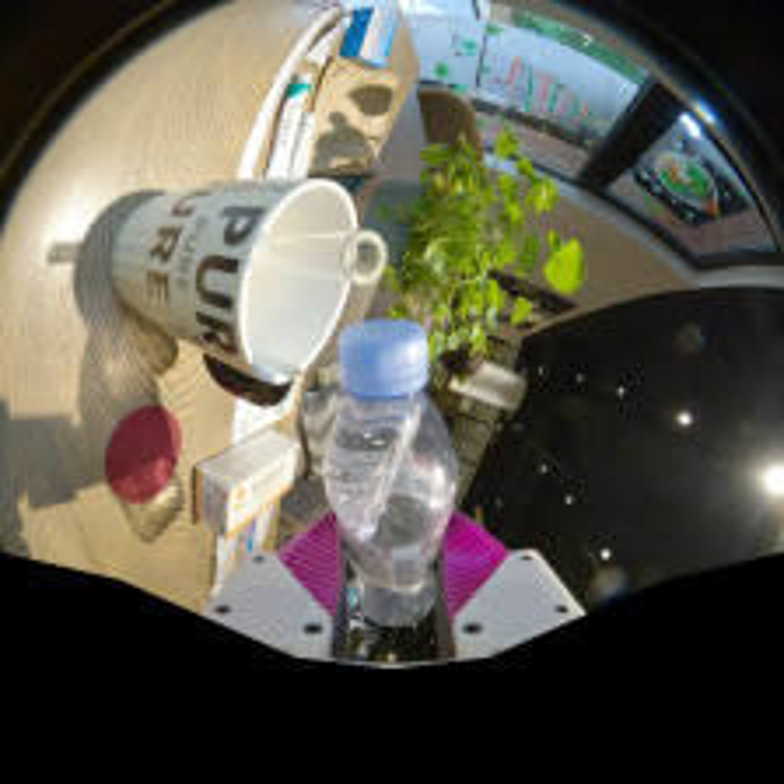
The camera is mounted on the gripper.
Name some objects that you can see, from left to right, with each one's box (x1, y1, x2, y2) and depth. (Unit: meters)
1. white paper cup: [112, 178, 385, 385], 0.079 m
2. small white box: [196, 430, 298, 539], 0.260 m
3. green potted plant: [378, 116, 584, 374], 0.270 m

